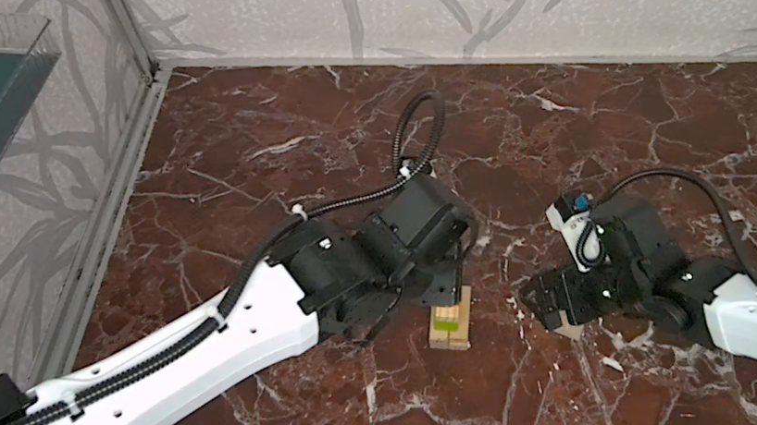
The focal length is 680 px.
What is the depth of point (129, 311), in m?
0.94
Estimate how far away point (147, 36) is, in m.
1.23
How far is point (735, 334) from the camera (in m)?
0.60
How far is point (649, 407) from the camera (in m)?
0.86
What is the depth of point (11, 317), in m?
0.90
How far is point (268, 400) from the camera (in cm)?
86.2
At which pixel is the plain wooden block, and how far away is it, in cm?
(440, 339), 88.4 cm
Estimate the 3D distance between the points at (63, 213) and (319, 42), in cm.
50.2
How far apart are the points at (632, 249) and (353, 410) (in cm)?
41.6
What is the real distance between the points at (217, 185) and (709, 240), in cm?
75.7
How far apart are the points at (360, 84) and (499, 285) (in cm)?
45.7
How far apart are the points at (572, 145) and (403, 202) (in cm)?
61.0
